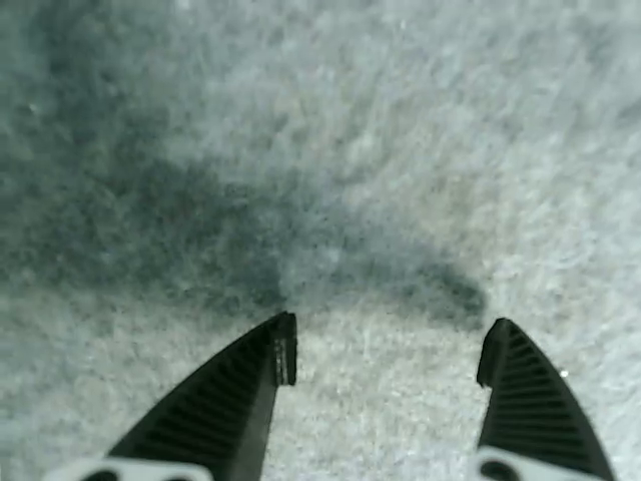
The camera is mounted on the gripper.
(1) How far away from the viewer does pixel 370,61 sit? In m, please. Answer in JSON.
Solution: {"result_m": 0.104}
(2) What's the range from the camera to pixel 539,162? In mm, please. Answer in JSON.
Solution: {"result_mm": 111}
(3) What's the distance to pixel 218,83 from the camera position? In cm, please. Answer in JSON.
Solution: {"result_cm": 10.5}
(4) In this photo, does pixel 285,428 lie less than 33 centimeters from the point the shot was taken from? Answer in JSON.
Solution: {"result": true}
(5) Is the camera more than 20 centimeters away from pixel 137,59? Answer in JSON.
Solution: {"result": false}
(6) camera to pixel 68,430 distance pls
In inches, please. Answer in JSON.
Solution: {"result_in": 5.4}
